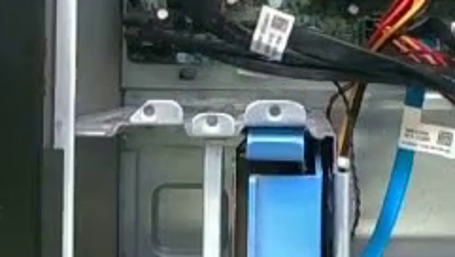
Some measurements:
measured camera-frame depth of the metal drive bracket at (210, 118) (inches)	8.6
